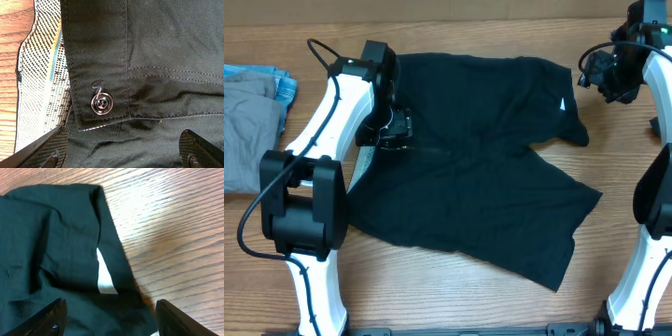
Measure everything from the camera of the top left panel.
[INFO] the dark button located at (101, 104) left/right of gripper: left
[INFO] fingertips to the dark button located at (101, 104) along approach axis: 42 mm
